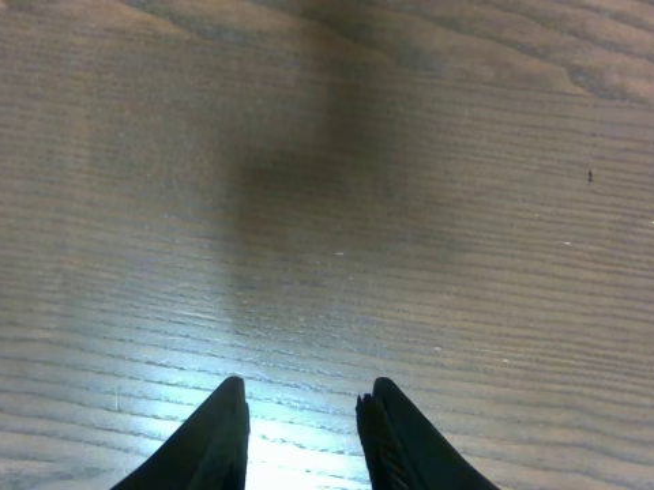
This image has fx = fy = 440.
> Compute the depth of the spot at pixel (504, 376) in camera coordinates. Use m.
around 0.196 m
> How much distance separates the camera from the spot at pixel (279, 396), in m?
around 0.184 m
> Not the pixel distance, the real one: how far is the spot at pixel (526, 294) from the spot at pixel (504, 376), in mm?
around 37 mm
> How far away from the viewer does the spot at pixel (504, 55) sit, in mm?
around 198 mm
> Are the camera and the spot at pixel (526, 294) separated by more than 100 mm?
yes
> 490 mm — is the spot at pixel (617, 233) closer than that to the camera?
yes
